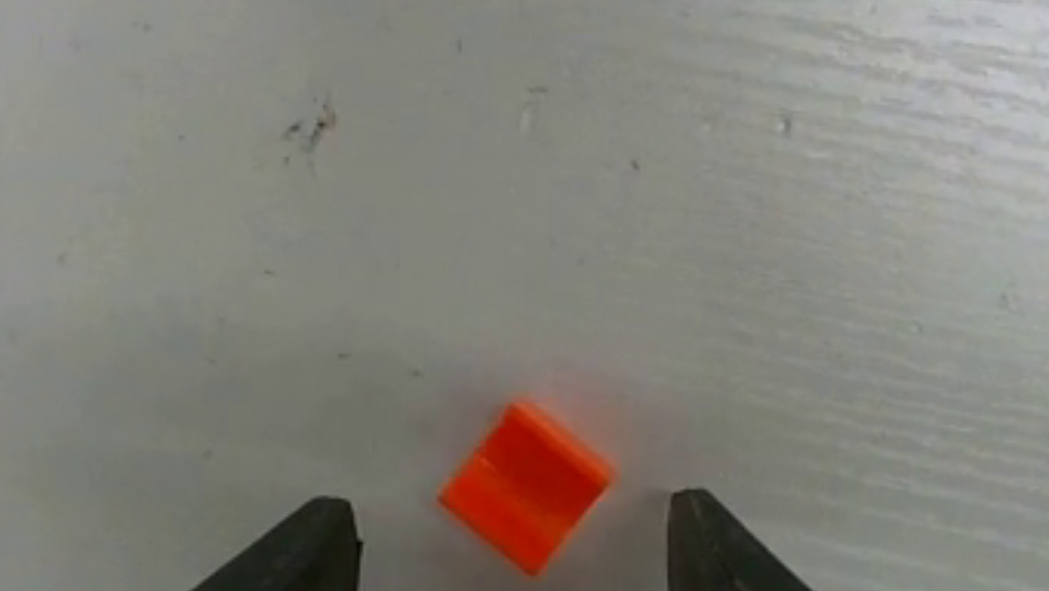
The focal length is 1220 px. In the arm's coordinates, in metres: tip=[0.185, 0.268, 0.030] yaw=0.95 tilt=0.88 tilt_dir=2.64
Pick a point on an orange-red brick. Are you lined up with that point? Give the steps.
Orange-red brick: pixel (527, 490)
Where the gripper would land if lowered vertically: (515, 516)
Offset right in the picture ≈ 0.001 m
Offset up in the picture ≈ 0.003 m
Picture right, in the arm's axes = (cos(yaw), sin(yaw)) = (cos(0.95), sin(0.95)) = (0.582, 0.813)
Picture up, in the arm's axes = (-sin(yaw), cos(yaw)) = (-0.813, 0.582)
Move = offset right × picture right + offset up × picture up = 0.001 × (0.582, 0.813) + 0.003 × (-0.813, 0.582) = (-0.002, 0.003) m
New position = tip + move = (0.185, 0.268) + (-0.002, 0.003) = (0.183, 0.271) m
Distance to move = √((-0.002)² + 0.003²) = 0.004 m
Lined up (within 0.02 m)? 0.004 < 0.02, so yes
